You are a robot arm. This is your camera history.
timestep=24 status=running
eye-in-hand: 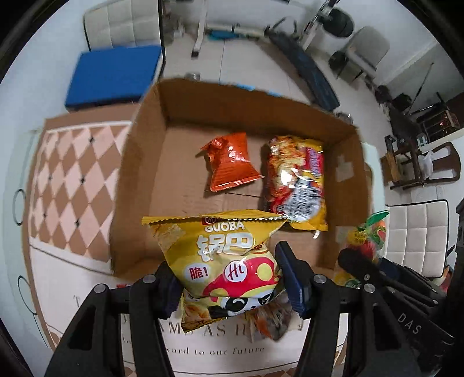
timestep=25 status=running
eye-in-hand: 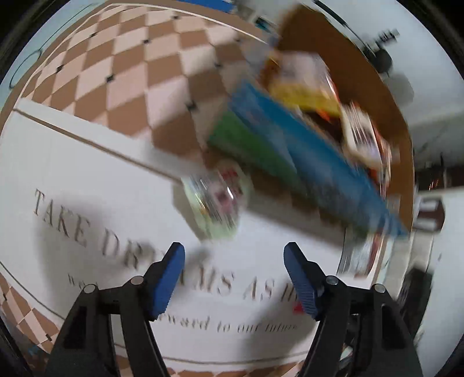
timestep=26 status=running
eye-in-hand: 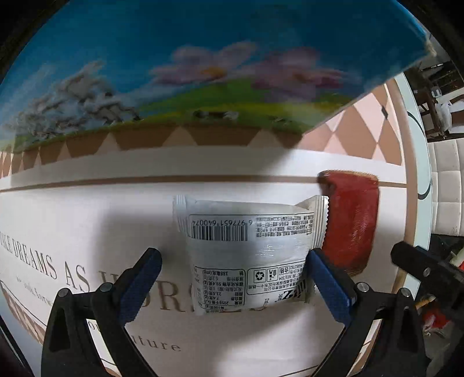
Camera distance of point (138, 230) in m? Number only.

0.104

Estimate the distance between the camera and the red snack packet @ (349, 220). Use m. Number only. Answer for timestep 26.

0.109

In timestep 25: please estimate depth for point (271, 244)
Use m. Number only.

0.194

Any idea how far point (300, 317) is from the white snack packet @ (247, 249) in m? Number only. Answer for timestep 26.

0.086

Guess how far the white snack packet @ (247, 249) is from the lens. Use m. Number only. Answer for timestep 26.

0.092

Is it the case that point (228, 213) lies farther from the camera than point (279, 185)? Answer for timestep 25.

No.

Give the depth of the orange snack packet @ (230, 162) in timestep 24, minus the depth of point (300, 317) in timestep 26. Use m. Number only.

0.139

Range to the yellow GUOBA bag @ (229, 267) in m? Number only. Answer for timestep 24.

0.085

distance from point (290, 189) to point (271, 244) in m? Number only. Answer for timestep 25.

0.068

